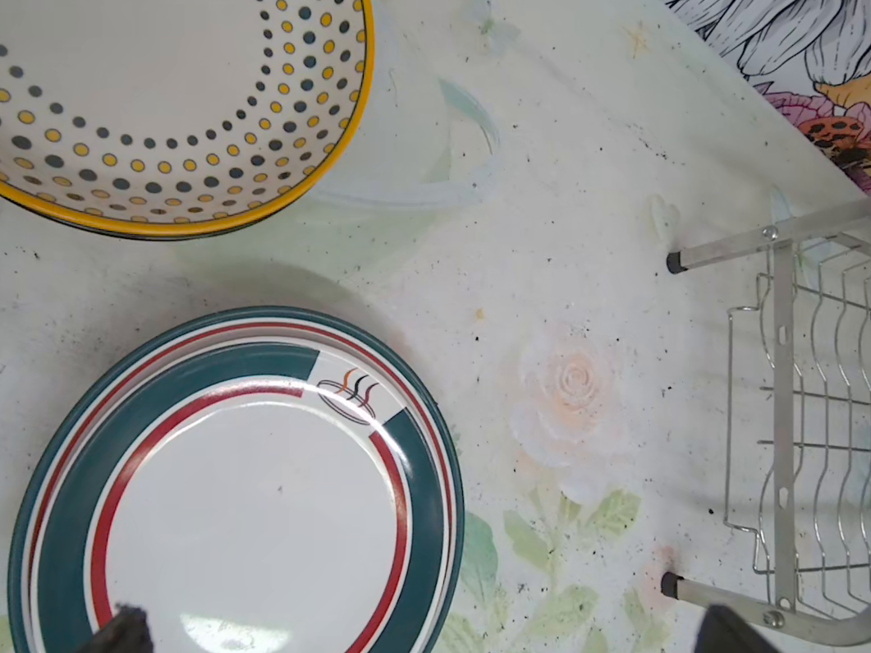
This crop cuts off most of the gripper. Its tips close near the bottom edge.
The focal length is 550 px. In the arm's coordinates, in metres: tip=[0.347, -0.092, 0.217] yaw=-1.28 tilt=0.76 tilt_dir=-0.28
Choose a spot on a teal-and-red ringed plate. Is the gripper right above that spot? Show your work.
Teal-and-red ringed plate: at (240, 543)
Going straight down, the gripper lands at: (236, 502)
Error right in the picture: about 0.004 m
Error up in the picture: about -0.018 m
Picture right, in the arm's axes = (cos(yaw), sin(yaw)) = (cos(-1.28), sin(-1.28)) = (0.287, -0.958)
Picture up, in the arm's axes = (-sin(yaw), cos(yaw)) = (0.958, 0.287)
Move = error right * picture right + error up * picture up = 0.004 * (0.287, -0.958) + (-0.018) * (0.958, 0.287) = (-0.016, -0.009) m
New position = tip + move = (0.347, -0.092) + (-0.016, -0.009) = (0.331, -0.101) m
Distance to move = sqrt((-0.016)^2 + (-0.009)^2) = 0.018 m
Lined up (within 0.02 m)? 0.018 < 0.02, so yes
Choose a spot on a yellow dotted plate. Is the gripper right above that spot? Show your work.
Yellow dotted plate: at (78, 31)
Going straight down, the gripper lands at: (236, 502)
Error right in the picture: about -0.077 m
Error up in the picture: about 0.190 m
Picture right, in the arm's axes = (cos(yaw), sin(yaw)) = (cos(-1.28), sin(-1.28)) = (0.287, -0.958)
Picture up, in the arm's axes = (-sin(yaw), cos(yaw)) = (0.958, 0.287)
Move = error right * picture right + error up * picture up = -0.077 * (0.287, -0.958) + 0.190 * (0.958, 0.287) = (0.160, 0.128) m
New position = tip + move = (0.347, -0.092) + (0.160, 0.128) = (0.507, 0.036) m
Distance to move = sqrt(0.160^2 + 0.128^2) = 0.205 m
Lined up (within 0.02 m)? 0.205 >= 0.02, so no
